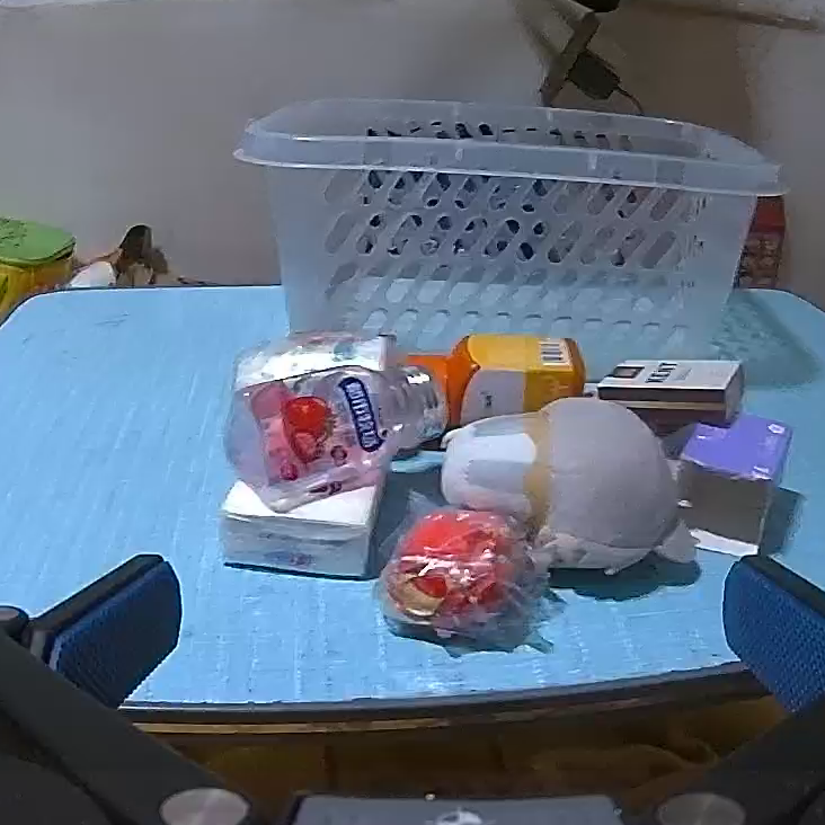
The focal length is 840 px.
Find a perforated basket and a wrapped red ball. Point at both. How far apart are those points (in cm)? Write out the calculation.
Perforated basket: pixel (508, 236), depth ≈ 41.0 cm
Wrapped red ball: pixel (457, 575), depth ≈ 25.4 cm
Difference in the image plane ≈ 13.2 cm
Depth difference = 41.0 - 25.4 = 15.6 cm
Distance = sqrt(difference in the image plane^2 + depth difference^2) = sqrt(13.2^2 + 15.6^2) = 20.4 cm
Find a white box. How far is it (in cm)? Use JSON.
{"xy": [299, 530], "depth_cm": 28.3}
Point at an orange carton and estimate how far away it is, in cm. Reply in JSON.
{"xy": [524, 372], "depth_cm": 35.4}
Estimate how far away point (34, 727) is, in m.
0.067
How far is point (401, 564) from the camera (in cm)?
26.1
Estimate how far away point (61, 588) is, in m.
0.270
